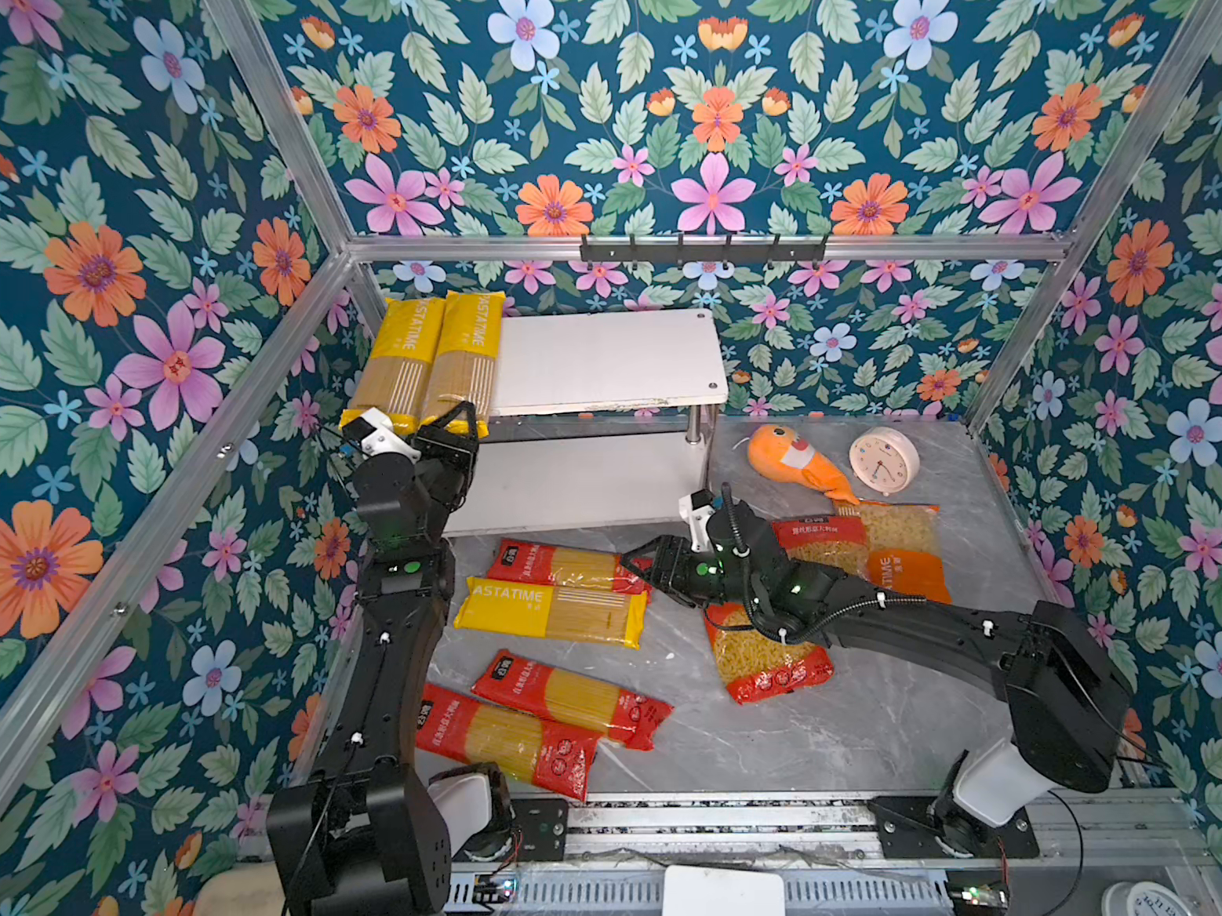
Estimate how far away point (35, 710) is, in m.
0.48
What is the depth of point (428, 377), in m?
0.78
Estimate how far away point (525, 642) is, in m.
0.92
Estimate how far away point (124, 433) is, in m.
0.60
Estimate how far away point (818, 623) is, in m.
0.59
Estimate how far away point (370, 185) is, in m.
0.88
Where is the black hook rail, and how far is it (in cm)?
(634, 254), 93.5 cm
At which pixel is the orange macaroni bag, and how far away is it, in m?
(903, 550), 0.983 m
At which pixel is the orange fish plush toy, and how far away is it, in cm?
(774, 448), 106.6 cm
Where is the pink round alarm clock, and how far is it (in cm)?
(886, 459), 105.7 cm
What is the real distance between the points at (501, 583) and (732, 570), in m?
0.49
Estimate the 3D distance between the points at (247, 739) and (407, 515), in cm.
48.9
